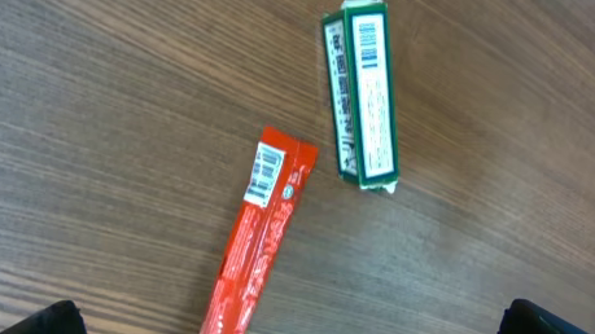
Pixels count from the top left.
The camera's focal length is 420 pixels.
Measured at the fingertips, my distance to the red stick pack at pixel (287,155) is 0.15 meters.
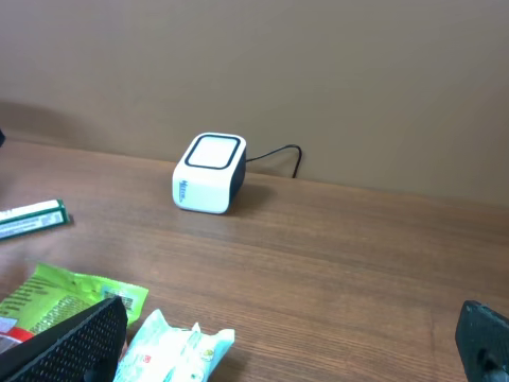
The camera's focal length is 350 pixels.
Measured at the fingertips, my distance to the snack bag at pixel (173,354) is 0.20 meters.
